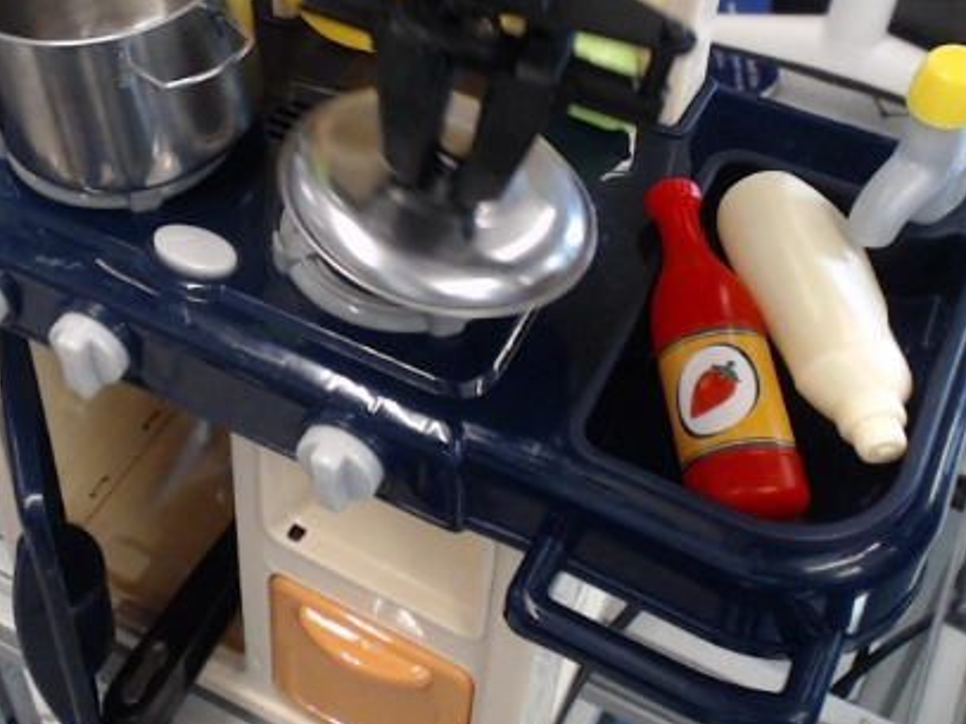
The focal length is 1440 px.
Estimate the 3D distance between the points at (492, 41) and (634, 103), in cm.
4.0
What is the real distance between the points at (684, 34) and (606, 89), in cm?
2.4
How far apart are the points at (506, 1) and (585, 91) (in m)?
0.034
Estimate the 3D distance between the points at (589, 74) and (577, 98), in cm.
0.7
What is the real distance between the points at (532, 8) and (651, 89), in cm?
3.9
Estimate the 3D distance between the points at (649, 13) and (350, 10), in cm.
7.8
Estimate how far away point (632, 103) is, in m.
0.368
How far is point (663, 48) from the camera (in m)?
0.355
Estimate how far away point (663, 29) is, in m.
0.360
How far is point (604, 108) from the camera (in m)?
0.372
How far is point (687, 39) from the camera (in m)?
0.359
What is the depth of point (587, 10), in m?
0.361
